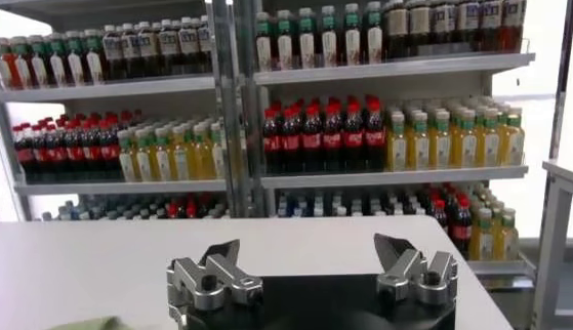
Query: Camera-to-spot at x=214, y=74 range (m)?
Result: 1.05
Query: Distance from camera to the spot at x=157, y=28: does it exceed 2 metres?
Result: No
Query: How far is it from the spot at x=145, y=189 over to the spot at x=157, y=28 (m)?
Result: 0.58
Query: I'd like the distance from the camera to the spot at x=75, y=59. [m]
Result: 1.27
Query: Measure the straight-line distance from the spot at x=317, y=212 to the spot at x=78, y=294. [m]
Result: 0.82
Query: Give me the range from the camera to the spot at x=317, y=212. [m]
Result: 1.20
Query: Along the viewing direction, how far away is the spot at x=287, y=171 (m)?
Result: 1.22
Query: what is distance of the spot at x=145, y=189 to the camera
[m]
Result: 1.27
